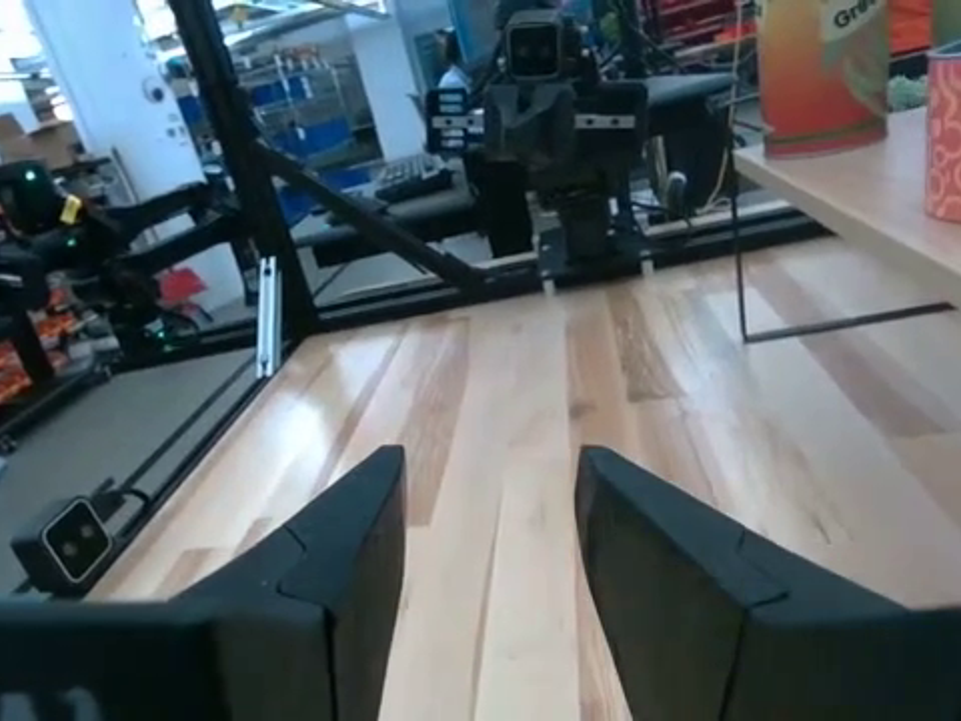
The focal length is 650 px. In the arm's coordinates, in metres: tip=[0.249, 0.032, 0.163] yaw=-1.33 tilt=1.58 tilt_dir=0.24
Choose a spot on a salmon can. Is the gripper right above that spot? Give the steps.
Salmon can: pixel (821, 37)
Going straight down, the gripper lands: below the picture
Gap right in the picture ≈ 0.223 m
Gap up in the picture ≈ 0.299 m
Picture right, in the arm's axes = (cos(yaw), sin(yaw)) = (cos(-1.33), sin(-1.33)) = (0.238, -0.971)
Picture up, in the arm's axes = (-sin(yaw), cos(yaw)) = (0.971, 0.238)
Move = gap right × picture right + gap up × picture up = 0.223 × (0.238, -0.971) + 0.299 × (0.971, 0.238) = (0.343, -0.145) m
New position = tip + move = (0.249, 0.032) + (0.343, -0.145) = (0.592, -0.113) m
Distance to move = √(0.343² + (-0.145)²) = 0.372 m
Lined up (within 0.02 m)? 0.372 ≥ 0.02, so no
